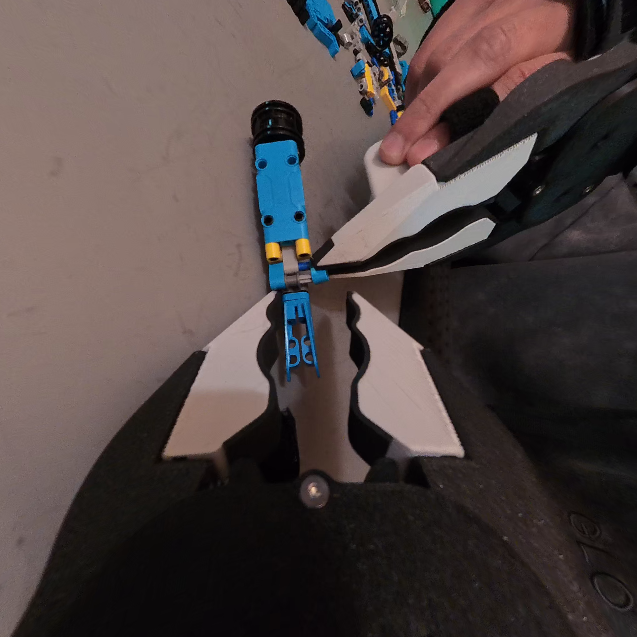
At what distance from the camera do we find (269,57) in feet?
0.642

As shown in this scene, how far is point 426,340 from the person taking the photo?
0.262 m

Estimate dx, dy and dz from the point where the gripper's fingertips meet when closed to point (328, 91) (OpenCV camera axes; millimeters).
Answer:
(10, -201, 102)

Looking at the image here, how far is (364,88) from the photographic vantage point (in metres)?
0.308

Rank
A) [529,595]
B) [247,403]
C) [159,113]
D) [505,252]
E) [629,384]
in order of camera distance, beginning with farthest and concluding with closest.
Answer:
1. [505,252]
2. [629,384]
3. [159,113]
4. [247,403]
5. [529,595]

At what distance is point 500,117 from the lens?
0.321 feet

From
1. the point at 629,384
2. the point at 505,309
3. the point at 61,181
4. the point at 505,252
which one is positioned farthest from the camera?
the point at 505,252

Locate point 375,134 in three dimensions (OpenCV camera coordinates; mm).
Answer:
(70, -225, 326)

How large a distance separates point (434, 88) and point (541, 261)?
31.2 cm

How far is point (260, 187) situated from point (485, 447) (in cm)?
14.8

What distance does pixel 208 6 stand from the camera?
161 mm

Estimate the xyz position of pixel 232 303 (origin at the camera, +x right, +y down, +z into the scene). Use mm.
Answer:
(-43, -8, 134)

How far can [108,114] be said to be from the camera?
0.356ft

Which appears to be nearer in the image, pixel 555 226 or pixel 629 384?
pixel 629 384

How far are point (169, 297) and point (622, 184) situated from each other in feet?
1.595

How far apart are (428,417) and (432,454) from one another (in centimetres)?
1.0

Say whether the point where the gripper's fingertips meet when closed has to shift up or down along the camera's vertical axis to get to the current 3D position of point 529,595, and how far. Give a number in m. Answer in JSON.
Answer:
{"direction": "down", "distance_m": 0.056}

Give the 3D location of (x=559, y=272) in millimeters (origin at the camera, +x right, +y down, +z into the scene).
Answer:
(284, -54, 316)

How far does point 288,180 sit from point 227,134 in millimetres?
48

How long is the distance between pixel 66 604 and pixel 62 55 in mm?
165

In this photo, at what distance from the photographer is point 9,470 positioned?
0.239ft

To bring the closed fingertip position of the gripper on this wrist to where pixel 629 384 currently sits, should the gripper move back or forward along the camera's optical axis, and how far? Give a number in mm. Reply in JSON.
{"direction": "forward", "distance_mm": 93}

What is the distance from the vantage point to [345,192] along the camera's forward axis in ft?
0.798

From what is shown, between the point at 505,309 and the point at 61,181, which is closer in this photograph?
the point at 61,181

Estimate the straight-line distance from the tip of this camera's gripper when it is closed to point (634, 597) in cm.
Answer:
29.4

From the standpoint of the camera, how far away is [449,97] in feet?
0.381

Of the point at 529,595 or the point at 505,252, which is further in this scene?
the point at 505,252
